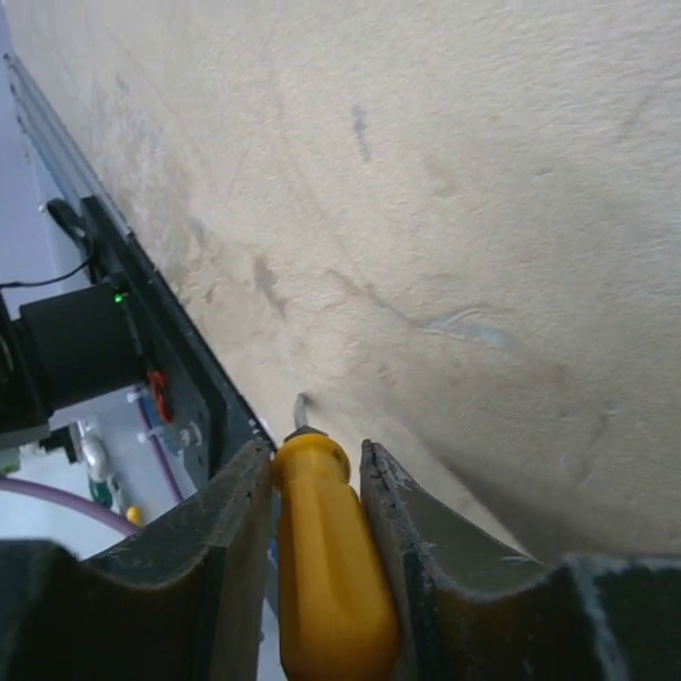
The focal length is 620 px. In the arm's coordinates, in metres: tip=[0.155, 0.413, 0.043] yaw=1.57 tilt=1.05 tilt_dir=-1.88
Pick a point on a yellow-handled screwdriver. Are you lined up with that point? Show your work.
Yellow-handled screwdriver: pixel (339, 627)
Spot straight below the gripper: (403, 422)
Error right in the image ≈ 0.053 m (as if seen from straight overhead; perspective puts the point's pixel left of the landing spot)
Error up in the image ≈ 0.021 m (as if seen from straight overhead; perspective puts the point's pixel below the landing spot)
Image right, in the arm's axes = (cos(yaw), sin(yaw)) = (cos(1.57), sin(1.57)) = (0.001, 1.000)
Image up, in the arm's axes = (-sin(yaw), cos(yaw)) = (-1.000, 0.001)
Move = error right * image right + error up * image up = 0.053 * (0.001, 1.000) + 0.021 * (-1.000, 0.001) = (-0.021, 0.053) m
New position = tip + move = (0.155, 0.413) + (-0.021, 0.053) = (0.134, 0.466) m
Length of the move = sqrt((-0.021)^2 + 0.053^2) = 0.057 m
Lined up (within 0.02 m)? 0.057 >= 0.02, so no
